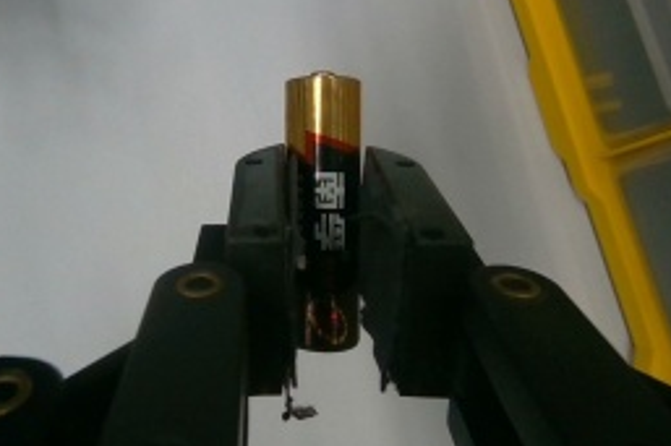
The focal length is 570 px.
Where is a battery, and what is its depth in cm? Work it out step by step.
Pixel: (319, 95)
Endpoints: (322, 71), (322, 350)
Size in the image = 350 - 71 = 279 px
Actual size ≈ 5.0 cm
Distance from the camera = focal length × actual size / size in the image = 570 × 5.0 / 279 = 10.2 cm
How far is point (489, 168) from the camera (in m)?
0.318
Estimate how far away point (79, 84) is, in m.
0.324
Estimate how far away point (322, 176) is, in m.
0.102
